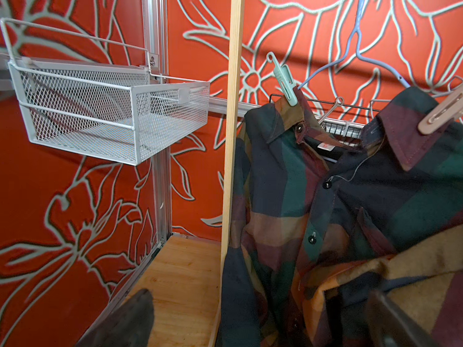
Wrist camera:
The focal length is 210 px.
Question: If the image centre were the origin and the x-axis pointed right, would the plaid shirt seen at (x=433, y=224)'s x value be negative or positive? Format: JSON
Answer: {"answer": "positive"}

Question: When adding a border on one side to centre the plaid shirt seen at (x=433, y=224), which side gets the border, right or left? Format: JSON
Answer: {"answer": "right"}

